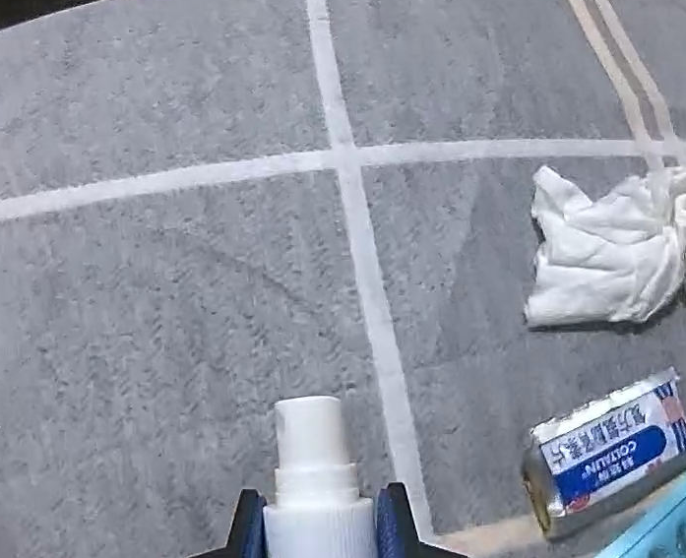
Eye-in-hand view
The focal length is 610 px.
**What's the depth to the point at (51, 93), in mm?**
I'd estimate 188 mm.

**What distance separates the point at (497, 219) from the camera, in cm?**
About 18.4 cm from the camera.

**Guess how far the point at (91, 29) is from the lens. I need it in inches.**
Depth: 8.0 in.

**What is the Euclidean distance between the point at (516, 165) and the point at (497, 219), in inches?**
Somewhere around 0.9 in.

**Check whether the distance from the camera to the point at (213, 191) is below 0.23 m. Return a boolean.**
True

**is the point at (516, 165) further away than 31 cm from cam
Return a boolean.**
False

